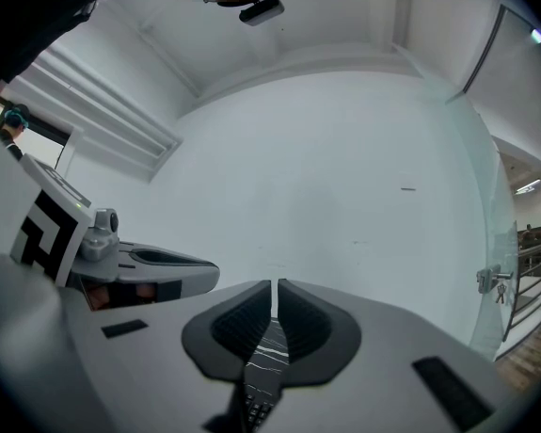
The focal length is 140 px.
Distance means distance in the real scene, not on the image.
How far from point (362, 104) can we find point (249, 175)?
0.898 metres

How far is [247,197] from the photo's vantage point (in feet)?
2.756

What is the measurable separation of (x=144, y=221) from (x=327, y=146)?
6.061ft

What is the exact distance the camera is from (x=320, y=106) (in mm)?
783

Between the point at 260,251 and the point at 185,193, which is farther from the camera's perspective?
the point at 185,193

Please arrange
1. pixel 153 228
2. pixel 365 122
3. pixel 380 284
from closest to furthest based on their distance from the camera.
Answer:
pixel 380 284, pixel 365 122, pixel 153 228

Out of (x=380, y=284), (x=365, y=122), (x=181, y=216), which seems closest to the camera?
(x=380, y=284)

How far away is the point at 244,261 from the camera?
2.560 ft

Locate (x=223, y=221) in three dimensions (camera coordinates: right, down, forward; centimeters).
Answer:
(-29.6, 3.4, 87.2)

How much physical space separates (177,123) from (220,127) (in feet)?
3.045

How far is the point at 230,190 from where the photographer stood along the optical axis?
0.895m

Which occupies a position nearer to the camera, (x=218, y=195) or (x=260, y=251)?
(x=260, y=251)

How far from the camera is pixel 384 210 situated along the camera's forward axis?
575 mm

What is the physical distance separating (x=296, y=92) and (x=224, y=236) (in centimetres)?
118.8

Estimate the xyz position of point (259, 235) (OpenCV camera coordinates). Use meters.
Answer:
(-0.062, 0.106, 0.775)

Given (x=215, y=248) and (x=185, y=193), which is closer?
(x=215, y=248)

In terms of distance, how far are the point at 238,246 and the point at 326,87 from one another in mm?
1302

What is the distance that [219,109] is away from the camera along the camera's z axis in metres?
1.144

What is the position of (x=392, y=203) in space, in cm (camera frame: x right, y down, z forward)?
(59.7, -5.7, 56.3)

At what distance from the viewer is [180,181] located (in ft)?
3.654

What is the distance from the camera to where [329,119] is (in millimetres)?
746

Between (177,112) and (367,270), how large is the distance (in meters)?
2.496

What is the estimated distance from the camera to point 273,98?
936 mm
